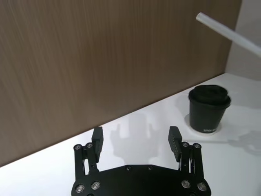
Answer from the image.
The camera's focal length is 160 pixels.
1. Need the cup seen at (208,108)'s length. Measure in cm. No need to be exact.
roughly 11 centimeters
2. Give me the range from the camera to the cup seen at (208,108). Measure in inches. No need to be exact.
roughly 13 inches
